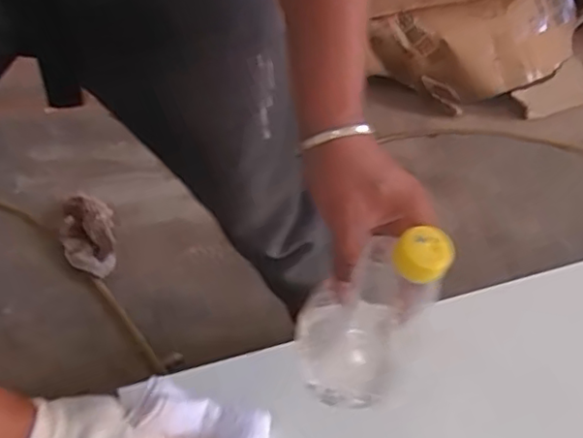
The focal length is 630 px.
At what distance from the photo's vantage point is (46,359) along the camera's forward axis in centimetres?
99.2

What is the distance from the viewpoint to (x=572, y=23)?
1.72 metres

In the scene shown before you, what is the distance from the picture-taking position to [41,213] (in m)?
1.40

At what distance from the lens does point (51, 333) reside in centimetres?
104.1

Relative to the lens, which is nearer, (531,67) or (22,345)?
(22,345)

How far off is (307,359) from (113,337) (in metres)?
0.62

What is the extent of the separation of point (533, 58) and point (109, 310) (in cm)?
129.1

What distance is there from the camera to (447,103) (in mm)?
1669

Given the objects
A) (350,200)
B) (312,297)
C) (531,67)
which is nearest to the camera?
(350,200)

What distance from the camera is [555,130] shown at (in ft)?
5.33

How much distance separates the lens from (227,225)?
673mm

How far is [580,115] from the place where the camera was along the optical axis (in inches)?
65.19

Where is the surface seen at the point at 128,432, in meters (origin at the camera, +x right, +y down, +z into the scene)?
(-0.145, 0.190, 0.556)

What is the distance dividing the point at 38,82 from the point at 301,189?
1109 mm

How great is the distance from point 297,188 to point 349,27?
226 millimetres

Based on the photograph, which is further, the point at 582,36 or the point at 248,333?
the point at 582,36

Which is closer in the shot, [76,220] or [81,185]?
[76,220]

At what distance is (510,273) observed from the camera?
1221 millimetres

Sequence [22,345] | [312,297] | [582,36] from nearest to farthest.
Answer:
1. [312,297]
2. [22,345]
3. [582,36]

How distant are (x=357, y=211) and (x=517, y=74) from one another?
4.731ft

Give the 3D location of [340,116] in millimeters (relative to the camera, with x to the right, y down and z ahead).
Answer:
(36, -75, 457)

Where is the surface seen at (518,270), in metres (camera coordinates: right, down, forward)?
(0.445, 0.102, 1.226)

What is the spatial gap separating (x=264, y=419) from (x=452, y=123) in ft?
4.03
